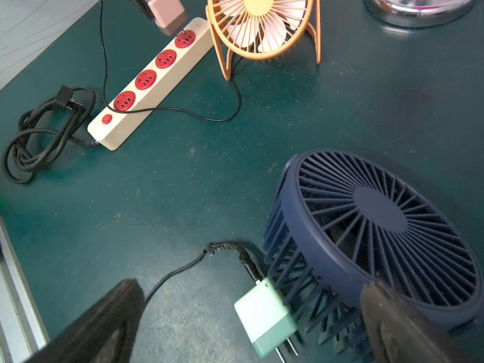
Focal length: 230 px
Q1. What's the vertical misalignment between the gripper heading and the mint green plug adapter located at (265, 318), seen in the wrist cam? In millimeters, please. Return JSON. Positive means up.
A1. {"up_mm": -117}

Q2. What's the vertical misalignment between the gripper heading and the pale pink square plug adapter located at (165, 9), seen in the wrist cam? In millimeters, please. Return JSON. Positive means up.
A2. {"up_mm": 119}

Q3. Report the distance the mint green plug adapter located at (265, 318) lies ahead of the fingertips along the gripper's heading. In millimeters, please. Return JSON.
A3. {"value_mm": 63}

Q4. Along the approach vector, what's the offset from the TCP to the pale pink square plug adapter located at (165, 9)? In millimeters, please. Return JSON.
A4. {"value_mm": 294}

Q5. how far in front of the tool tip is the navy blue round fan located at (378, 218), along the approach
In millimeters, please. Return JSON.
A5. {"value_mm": 67}

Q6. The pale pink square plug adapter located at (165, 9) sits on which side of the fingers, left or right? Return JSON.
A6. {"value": "left"}

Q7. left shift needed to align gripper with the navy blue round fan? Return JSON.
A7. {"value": false}

